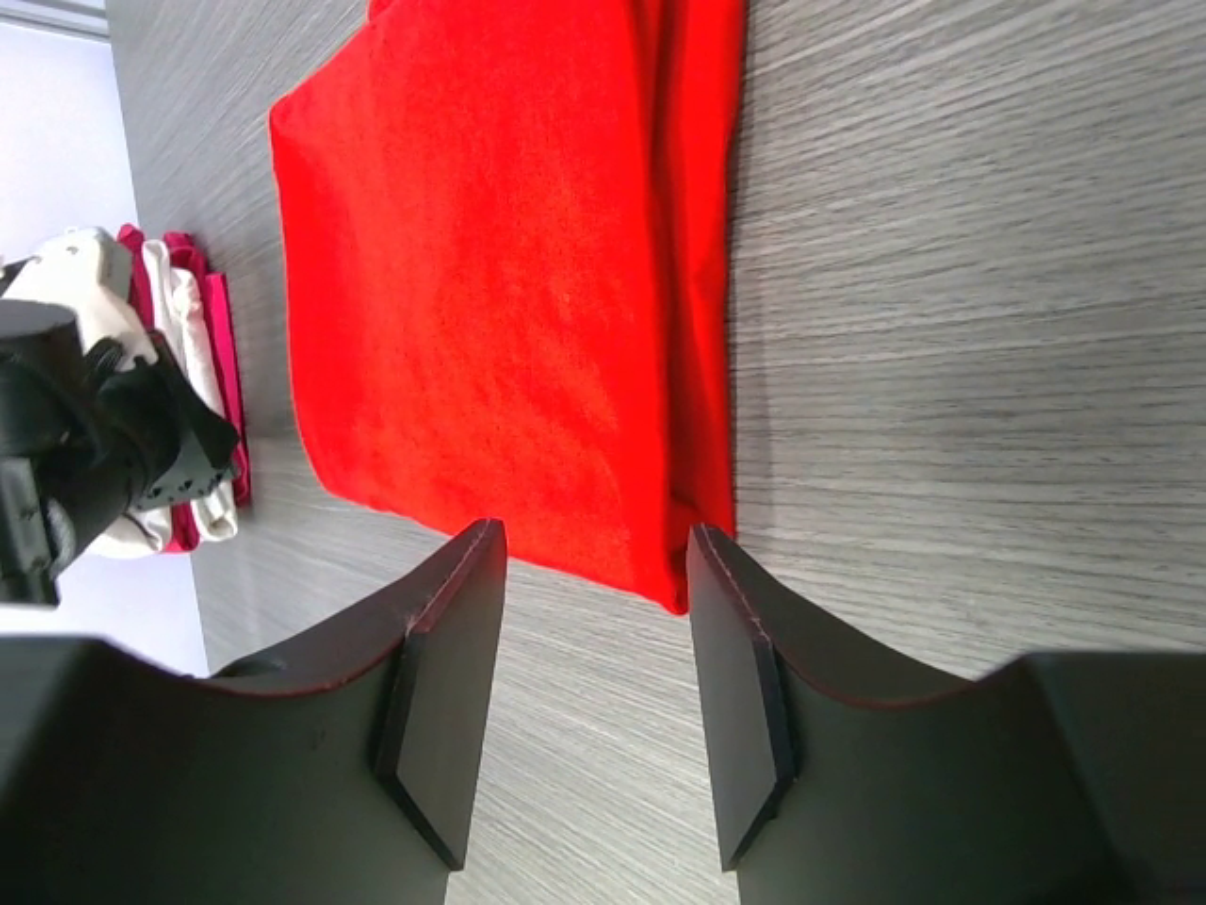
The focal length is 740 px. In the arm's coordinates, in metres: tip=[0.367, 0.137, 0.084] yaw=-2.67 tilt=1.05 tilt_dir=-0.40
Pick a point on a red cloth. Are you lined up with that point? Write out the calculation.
Red cloth: pixel (504, 170)
Going straight down, the gripper lands at: (792, 494)
Offset right in the image: about -0.079 m
Offset up in the image: about 0.090 m
Image right, in the arm's axes = (cos(yaw), sin(yaw)) = (cos(-2.67), sin(-2.67)) = (-0.891, -0.454)
Image up, in the arm's axes = (-sin(yaw), cos(yaw)) = (0.454, -0.891)
Move = offset right * image right + offset up * image up = -0.079 * (-0.891, -0.454) + 0.090 * (0.454, -0.891) = (0.111, -0.044) m
Goal = tip + move = (0.367, 0.137) + (0.111, -0.044) = (0.478, 0.093) m
Length of the move = sqrt(0.111^2 + (-0.044)^2) = 0.119 m
Lined up (within 0.02 m)? 0.119 >= 0.02, so no
